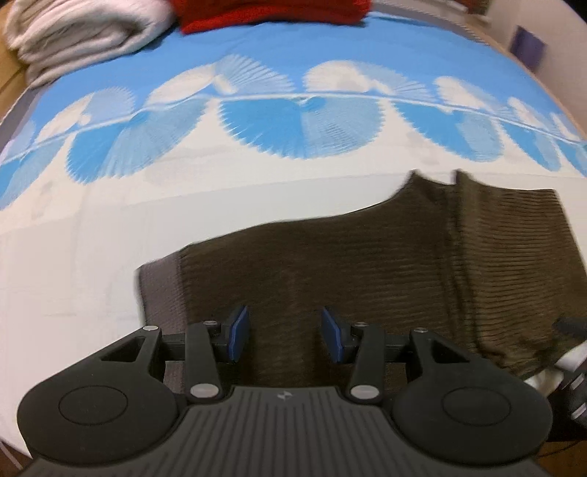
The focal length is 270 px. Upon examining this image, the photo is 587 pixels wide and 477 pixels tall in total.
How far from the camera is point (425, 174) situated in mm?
346

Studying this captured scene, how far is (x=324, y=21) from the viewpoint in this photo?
615 millimetres

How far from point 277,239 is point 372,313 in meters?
0.107

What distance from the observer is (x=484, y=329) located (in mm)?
214

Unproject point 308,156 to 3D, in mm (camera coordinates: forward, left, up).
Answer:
(346, -29, 117)

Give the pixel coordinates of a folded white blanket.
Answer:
(84, 33)

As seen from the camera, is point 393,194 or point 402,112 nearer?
point 393,194

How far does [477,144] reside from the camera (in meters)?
0.393

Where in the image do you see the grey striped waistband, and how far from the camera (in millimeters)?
[159, 289], 206 millimeters

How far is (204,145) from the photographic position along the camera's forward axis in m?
0.349

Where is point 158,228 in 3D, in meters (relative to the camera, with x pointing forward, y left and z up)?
(0.288, 0.146, 0.019)

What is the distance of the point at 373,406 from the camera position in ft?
0.184

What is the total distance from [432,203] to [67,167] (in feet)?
1.769

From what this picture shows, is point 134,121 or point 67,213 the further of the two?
point 134,121

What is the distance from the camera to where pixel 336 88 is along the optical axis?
431 mm

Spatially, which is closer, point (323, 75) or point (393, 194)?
point (393, 194)

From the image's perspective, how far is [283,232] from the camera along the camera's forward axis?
0.250 m

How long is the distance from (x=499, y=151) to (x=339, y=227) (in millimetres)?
424

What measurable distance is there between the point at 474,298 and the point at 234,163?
1.055ft
